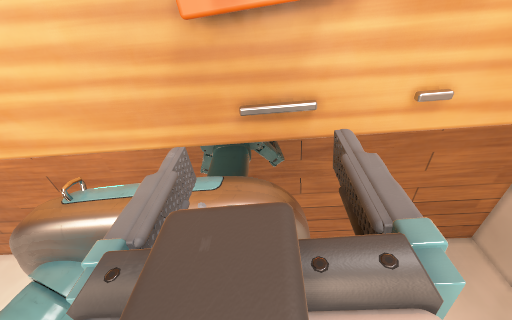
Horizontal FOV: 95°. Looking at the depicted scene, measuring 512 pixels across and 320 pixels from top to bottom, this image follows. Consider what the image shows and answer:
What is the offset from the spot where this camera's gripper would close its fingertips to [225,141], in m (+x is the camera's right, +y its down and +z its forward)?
(-0.056, -0.030, 0.257)

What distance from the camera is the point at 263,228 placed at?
0.050 m

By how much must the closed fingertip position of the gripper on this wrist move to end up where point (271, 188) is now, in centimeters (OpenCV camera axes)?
(2.0, 4.4, 18.6)

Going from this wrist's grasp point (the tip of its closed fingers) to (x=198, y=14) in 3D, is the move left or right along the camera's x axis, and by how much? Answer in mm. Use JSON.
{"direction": "left", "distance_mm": 65}

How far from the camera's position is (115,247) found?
3.56 inches

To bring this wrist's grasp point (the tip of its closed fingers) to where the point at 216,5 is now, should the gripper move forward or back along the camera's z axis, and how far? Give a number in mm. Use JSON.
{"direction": "forward", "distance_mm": 94}

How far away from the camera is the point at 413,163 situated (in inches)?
55.68

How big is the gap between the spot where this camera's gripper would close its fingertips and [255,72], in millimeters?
222

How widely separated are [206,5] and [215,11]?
0.010 metres

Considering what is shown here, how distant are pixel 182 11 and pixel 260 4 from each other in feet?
0.277

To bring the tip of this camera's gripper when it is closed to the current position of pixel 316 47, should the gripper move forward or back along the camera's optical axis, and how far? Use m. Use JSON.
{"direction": "forward", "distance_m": 0.163}

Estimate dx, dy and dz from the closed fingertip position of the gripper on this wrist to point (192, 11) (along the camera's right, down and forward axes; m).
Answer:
(-0.071, -0.158, 0.098)

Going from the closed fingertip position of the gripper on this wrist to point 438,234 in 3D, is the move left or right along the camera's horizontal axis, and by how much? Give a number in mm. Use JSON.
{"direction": "right", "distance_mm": 55}

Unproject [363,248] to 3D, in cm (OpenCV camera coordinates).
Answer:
(3.0, 2.5, 6.6)

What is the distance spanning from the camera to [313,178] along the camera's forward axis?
1.503 metres

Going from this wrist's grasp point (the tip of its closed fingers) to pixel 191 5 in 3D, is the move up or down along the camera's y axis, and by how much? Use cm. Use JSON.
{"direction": "up", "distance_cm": 16.2}

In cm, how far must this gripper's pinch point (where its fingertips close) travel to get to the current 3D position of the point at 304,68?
23.0

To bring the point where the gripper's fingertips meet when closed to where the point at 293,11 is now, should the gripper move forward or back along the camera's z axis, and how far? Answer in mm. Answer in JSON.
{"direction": "forward", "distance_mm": 138}

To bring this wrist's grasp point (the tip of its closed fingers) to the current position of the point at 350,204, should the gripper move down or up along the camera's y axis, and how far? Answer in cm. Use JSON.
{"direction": "down", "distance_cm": 2.5}
